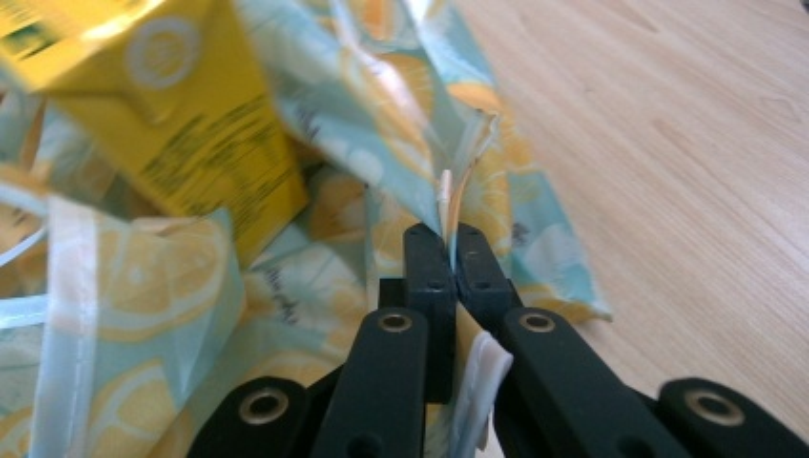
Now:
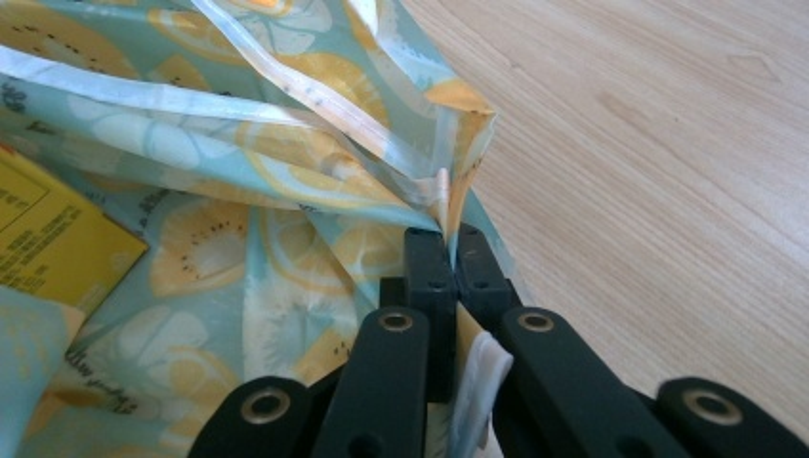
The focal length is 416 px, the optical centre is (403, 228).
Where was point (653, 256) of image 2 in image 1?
[687, 248]
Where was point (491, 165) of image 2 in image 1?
[565, 167]
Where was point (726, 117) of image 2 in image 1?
[753, 147]
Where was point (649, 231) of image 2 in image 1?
[685, 229]
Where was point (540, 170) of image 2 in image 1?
[604, 175]
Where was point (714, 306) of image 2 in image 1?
[730, 289]
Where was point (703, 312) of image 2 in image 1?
[721, 292]
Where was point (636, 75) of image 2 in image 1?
[684, 106]
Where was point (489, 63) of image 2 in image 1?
[567, 86]
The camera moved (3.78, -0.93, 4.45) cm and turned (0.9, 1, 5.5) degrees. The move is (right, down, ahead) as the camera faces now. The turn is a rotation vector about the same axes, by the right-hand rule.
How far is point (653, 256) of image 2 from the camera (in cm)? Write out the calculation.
In image 1: (687, 248)
Lens distortion: small
Without the rotation = (687, 248) rotated by (-0.9, -1, -5.5) degrees = (677, 228)
Parallax in y = 228 - 256 = -28 px
Pixels from centre = 228 - 228 = 0 px
Depth = (focal length × move down - pixels from centre × move ahead) / parallax = (416 × (-0.93) - 0 × 4.45) / (-28) = (-386.88 - 0) / (-28) = -386.88 / (-28) = 13.8 cm
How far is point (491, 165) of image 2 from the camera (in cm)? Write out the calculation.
In image 1: (565, 167)
Lens distortion: small
Without the rotation = (565, 167) rotated by (-0.9, -1, -5.5) degrees = (550, 159)
Parallax in x = 550 - 491 = 59 px
Pixels from centre = 550 - 403 = 147 px
Depth = (focal length × move right - pixels from centre × move ahead) / parallax = (416 × 3.78 - 147 × 4.45) / 59 = (1572.48 - 654.15) / 59 = 918.33 / 59 = 15.6 cm
